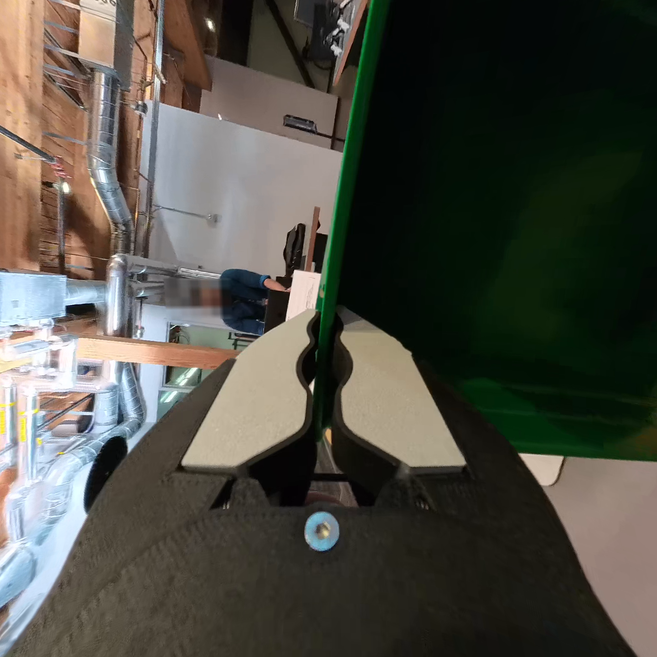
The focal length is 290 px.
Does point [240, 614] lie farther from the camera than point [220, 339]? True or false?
False

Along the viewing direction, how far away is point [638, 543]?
Close to 0.34 meters.

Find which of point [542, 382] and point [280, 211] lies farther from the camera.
Point [280, 211] is further.

